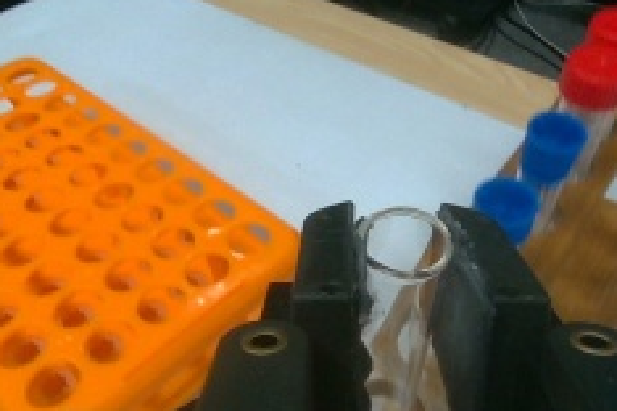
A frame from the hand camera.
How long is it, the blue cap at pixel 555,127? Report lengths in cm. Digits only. 2.0
